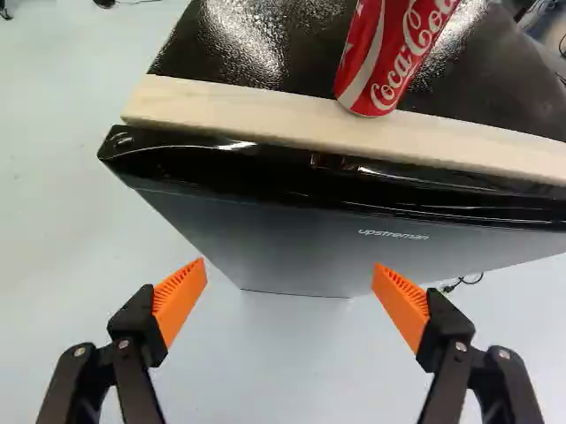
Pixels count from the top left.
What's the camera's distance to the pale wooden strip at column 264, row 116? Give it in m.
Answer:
0.168 meters or so.
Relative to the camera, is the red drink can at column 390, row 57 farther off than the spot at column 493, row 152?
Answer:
No
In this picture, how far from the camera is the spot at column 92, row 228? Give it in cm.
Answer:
It's about 87.1 centimeters away.
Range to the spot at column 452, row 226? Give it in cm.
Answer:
It's roughly 18.4 centimeters from the lens.
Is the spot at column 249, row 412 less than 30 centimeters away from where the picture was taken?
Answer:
No
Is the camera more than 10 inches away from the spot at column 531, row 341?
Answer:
Yes
